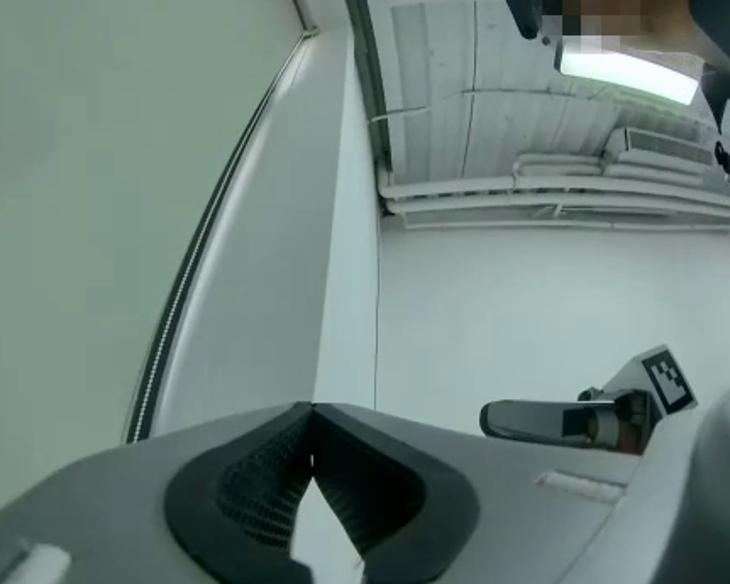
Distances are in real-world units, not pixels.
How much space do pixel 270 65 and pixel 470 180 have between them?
4.934ft

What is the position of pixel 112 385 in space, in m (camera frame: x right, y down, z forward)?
(-0.288, 0.118, 0.200)

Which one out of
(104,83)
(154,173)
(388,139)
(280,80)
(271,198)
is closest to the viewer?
(104,83)

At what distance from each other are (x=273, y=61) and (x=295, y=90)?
140 mm

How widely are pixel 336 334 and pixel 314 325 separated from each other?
2.68 inches

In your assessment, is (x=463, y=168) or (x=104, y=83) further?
(x=463, y=168)

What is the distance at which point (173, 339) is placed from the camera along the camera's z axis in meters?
0.305

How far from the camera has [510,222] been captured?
1973mm

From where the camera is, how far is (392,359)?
5.822 feet

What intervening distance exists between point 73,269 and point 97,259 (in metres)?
0.032

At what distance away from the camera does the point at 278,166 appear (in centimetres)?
43.8

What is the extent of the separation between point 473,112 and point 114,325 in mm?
2054

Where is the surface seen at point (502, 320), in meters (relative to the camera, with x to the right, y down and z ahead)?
(0.982, 0.206, 1.803)

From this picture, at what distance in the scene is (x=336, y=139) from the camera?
441 mm

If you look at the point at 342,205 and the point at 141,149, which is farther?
the point at 342,205

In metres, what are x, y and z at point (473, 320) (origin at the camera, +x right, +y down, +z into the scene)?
(0.771, 0.204, 1.825)

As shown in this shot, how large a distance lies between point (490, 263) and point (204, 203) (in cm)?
202.4

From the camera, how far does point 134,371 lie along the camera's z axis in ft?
0.769

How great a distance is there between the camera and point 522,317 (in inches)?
70.62

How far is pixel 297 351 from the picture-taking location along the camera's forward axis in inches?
11.25

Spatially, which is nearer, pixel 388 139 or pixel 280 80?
pixel 280 80

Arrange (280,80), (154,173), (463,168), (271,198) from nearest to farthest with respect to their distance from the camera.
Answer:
(154,173) < (271,198) < (280,80) < (463,168)

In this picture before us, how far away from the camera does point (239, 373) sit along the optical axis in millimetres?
282
